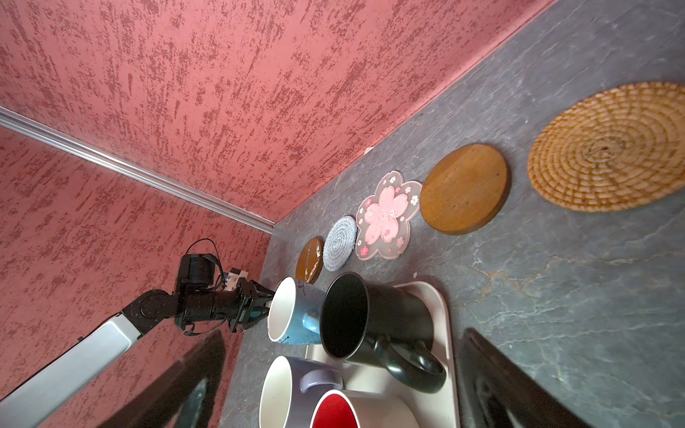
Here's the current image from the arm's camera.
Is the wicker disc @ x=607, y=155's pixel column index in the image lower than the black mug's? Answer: No.
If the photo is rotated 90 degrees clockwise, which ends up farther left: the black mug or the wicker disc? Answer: The black mug.
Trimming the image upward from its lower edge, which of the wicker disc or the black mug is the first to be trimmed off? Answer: The black mug.
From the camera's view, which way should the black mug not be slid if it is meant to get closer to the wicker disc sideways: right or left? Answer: Left.
